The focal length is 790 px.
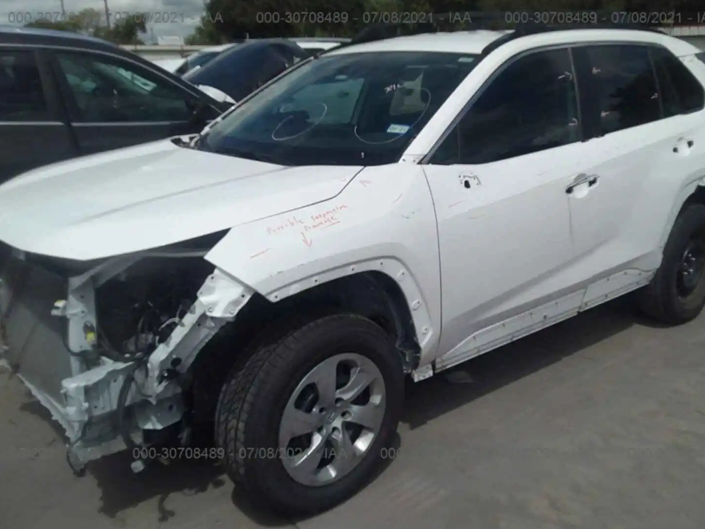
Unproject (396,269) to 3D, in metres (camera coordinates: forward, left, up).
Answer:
(3.22, -0.18, -0.02)

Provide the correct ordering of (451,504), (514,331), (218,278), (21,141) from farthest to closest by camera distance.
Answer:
(21,141) > (514,331) > (451,504) > (218,278)

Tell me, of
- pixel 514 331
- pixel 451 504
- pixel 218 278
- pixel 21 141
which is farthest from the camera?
pixel 21 141

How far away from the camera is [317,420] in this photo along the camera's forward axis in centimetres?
312

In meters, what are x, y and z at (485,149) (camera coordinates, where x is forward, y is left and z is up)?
(3.63, -0.61, 0.53)

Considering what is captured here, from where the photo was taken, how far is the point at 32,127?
219 inches

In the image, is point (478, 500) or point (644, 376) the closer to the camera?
point (478, 500)

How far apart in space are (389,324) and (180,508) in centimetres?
117

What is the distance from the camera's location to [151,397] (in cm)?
289

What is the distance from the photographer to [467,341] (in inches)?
145

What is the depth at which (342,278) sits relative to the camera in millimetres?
3150

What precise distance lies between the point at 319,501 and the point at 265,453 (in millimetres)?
394

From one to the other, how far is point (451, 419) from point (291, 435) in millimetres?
1221

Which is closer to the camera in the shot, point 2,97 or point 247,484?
point 247,484

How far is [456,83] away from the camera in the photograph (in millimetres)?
3647

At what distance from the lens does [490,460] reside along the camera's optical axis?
3.63 m

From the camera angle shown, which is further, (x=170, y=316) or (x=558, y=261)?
(x=558, y=261)

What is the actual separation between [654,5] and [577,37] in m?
27.7

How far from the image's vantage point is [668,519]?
318cm

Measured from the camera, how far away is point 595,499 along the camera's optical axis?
3.33 m

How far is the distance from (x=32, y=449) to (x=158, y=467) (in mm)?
658

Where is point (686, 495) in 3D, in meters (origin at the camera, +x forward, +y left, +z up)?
(3.33, -1.43, -0.99)

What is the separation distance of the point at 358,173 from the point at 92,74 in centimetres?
339
